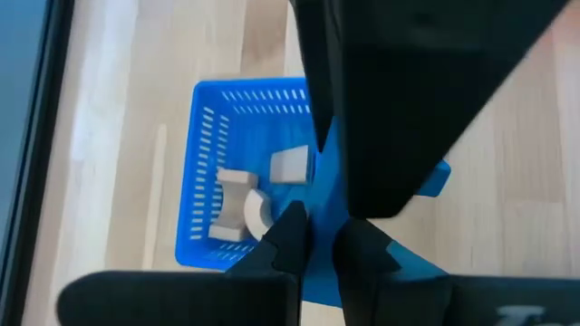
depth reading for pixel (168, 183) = 31.7 cm
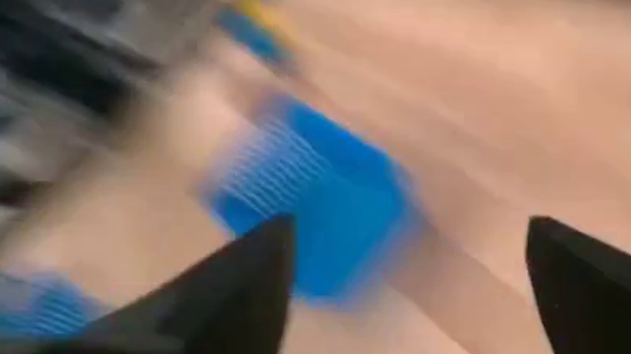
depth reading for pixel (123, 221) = 52.3 cm
